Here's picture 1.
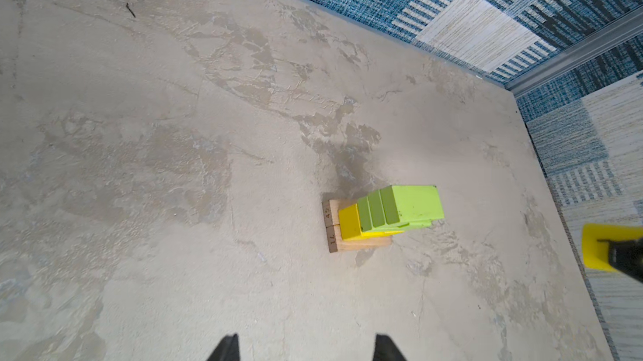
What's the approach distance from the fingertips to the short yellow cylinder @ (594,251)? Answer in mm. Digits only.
88
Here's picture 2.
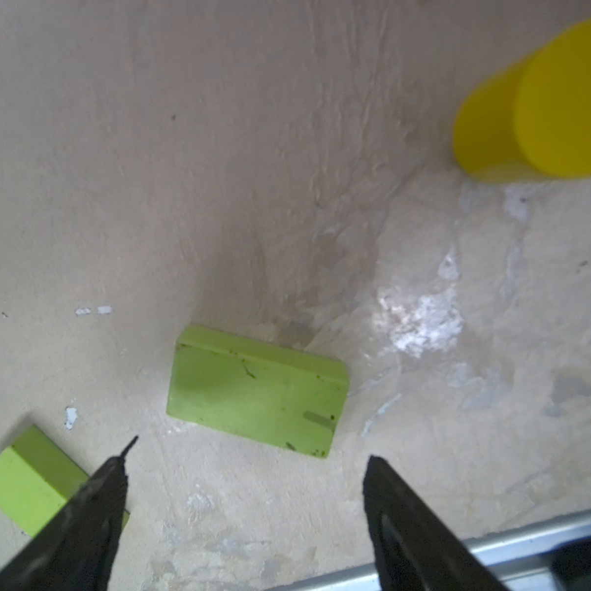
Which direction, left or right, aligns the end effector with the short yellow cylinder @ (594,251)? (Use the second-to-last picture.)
right
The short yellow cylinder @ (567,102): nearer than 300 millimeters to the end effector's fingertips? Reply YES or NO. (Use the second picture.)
YES
